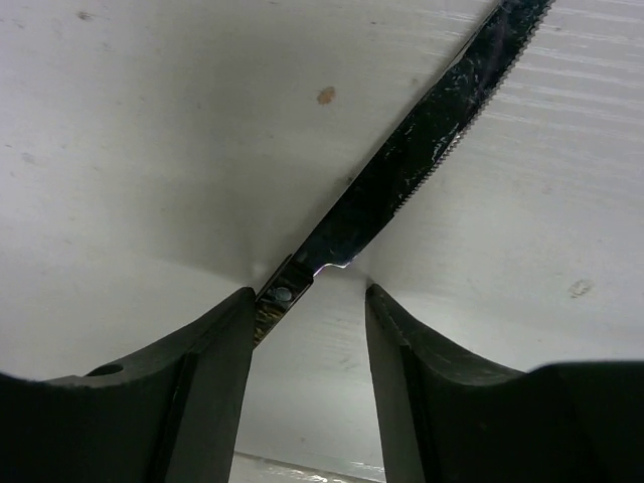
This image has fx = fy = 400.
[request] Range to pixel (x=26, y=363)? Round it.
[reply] 20 cm
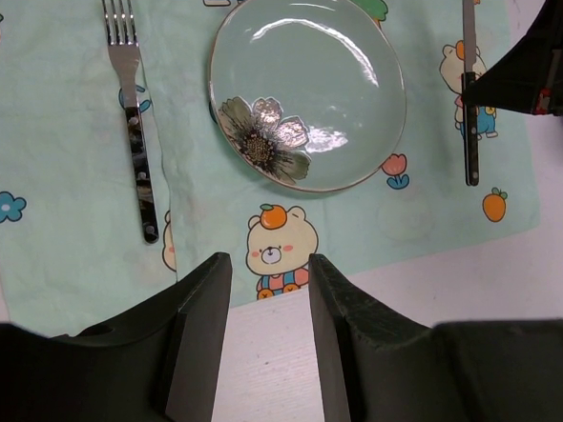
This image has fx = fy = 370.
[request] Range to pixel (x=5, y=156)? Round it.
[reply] 29 cm
